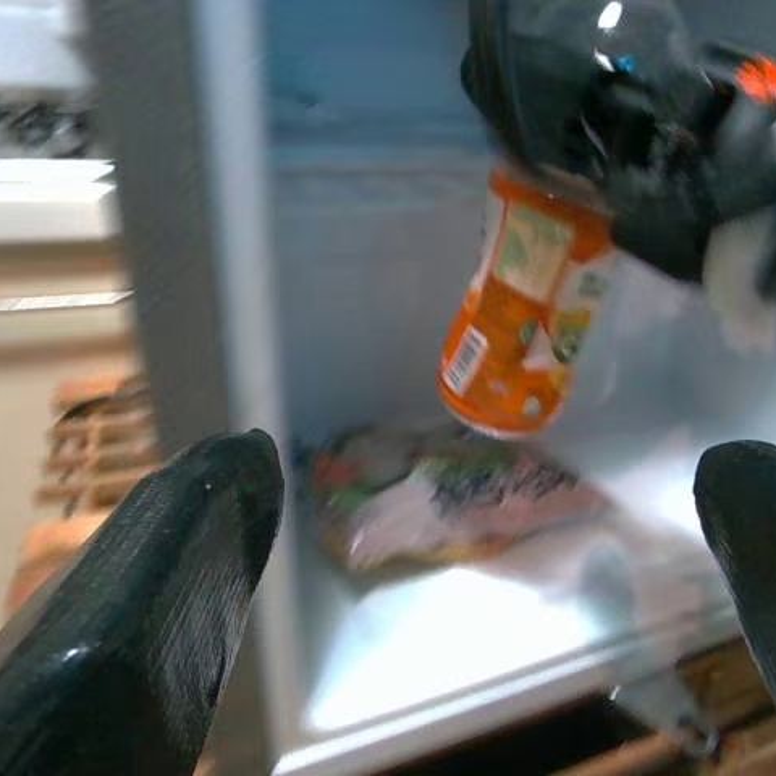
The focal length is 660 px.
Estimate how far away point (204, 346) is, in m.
0.166
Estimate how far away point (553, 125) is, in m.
0.184
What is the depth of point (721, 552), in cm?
9.5
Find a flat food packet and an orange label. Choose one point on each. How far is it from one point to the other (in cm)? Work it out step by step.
Flat food packet: pixel (437, 495), depth ≈ 33.1 cm
Orange label: pixel (526, 307), depth ≈ 24.3 cm
Difference across the image ≈ 9.0 cm
Depth difference = 33.1 - 24.3 = 8.8 cm
Total distance = √(difference across the image² + depth difference²) = √(9.0² + 8.8²) = 12.6 cm
